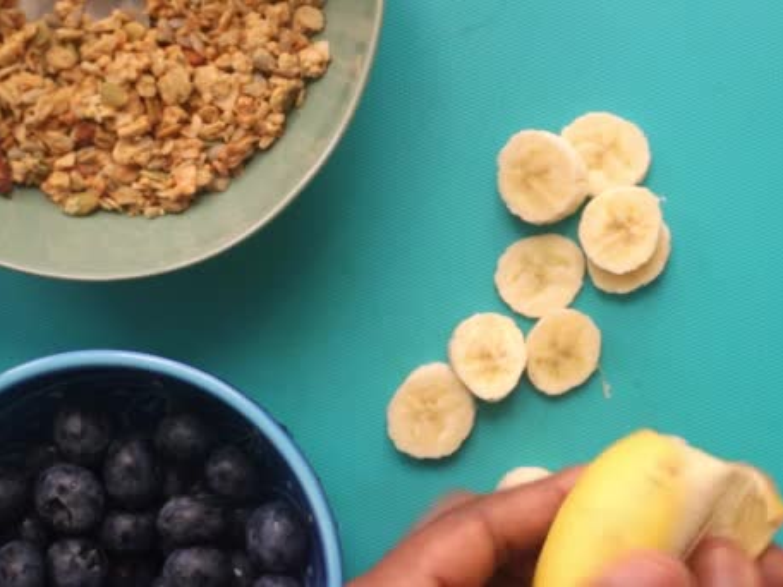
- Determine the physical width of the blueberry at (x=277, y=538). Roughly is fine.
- about 17 mm
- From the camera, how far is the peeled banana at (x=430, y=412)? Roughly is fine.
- about 529 mm
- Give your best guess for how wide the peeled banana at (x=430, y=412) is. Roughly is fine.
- about 27 mm
